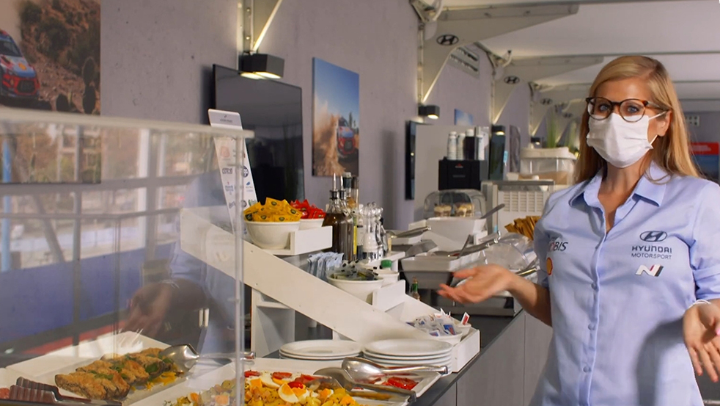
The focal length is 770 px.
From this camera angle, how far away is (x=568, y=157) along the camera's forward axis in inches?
295

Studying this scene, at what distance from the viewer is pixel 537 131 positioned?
15938mm

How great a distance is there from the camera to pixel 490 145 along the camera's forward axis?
8690 millimetres

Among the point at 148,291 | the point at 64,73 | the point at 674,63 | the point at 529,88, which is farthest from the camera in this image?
the point at 529,88

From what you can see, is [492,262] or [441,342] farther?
[492,262]

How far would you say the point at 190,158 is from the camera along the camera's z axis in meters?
1.14

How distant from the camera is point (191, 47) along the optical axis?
3988 millimetres

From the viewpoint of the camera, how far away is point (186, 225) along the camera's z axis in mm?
1151

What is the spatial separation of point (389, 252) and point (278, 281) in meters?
1.04

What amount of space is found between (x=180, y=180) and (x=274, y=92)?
3743 mm

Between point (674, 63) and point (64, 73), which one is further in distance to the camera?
point (674, 63)

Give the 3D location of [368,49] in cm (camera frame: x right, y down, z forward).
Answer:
(7, -131, 665)

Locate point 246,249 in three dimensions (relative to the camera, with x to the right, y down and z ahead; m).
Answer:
(-0.38, 0.15, 2.59)

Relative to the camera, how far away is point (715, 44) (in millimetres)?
10086

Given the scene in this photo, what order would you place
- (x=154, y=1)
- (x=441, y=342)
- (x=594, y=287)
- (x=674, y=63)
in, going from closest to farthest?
(x=594, y=287)
(x=441, y=342)
(x=154, y=1)
(x=674, y=63)

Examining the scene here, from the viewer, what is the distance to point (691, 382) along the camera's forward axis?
1.62 m

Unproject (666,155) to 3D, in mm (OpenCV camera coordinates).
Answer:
(694, -108, 1734)

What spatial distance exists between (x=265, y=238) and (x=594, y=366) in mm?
1367

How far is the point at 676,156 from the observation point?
1715 millimetres

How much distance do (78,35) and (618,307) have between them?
2448 mm

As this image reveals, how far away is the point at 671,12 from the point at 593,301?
7.44m

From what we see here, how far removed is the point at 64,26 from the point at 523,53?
29.7 ft

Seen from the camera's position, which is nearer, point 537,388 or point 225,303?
point 225,303
